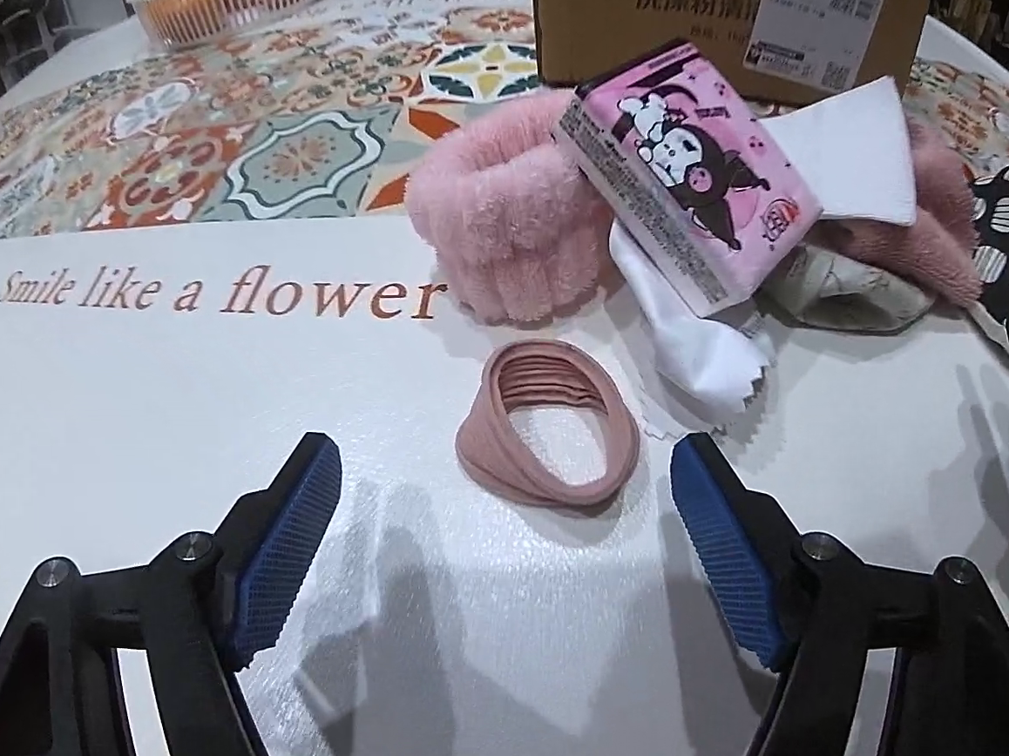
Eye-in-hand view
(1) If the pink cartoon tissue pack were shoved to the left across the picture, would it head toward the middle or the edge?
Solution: the middle
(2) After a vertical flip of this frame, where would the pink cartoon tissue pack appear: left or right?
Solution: right
